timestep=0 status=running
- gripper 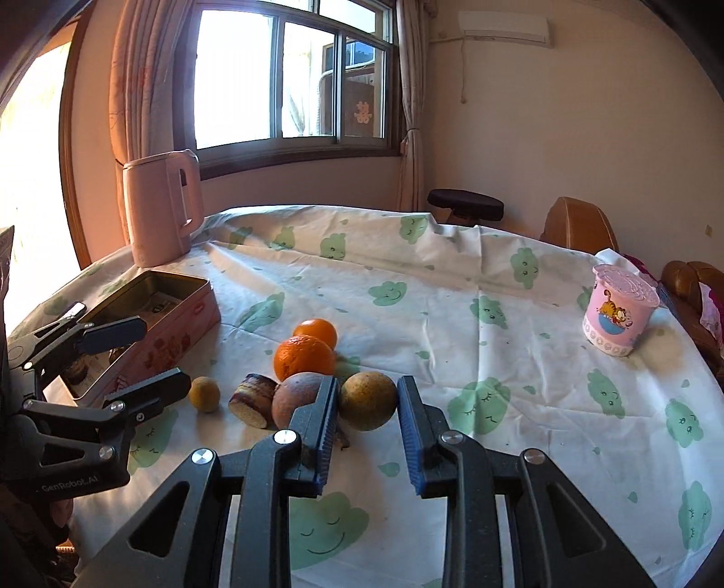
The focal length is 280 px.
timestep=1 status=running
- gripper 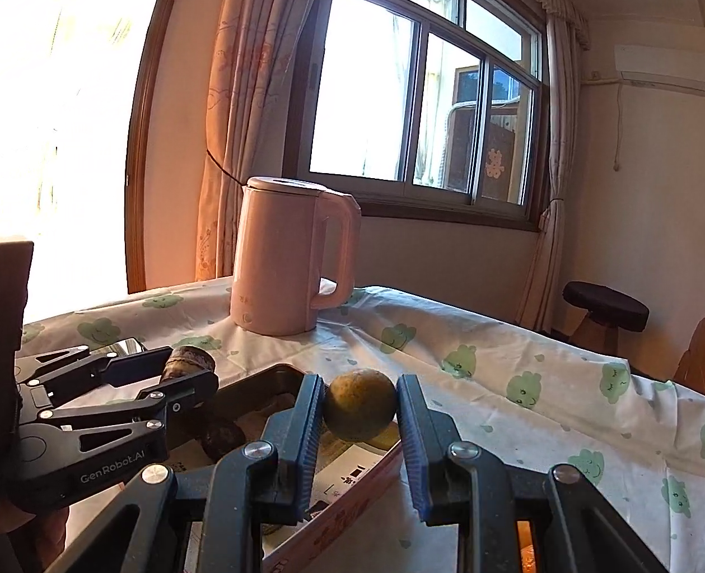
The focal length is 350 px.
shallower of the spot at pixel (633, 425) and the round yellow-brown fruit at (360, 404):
The round yellow-brown fruit at (360, 404)
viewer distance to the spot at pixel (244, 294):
0.480 m
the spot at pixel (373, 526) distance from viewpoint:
0.204 m
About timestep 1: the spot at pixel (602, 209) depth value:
1.937 m
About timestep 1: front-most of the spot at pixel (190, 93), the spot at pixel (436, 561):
The spot at pixel (436, 561)
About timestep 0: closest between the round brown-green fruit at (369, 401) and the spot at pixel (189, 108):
The round brown-green fruit at (369, 401)
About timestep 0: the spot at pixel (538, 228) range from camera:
1.947 m
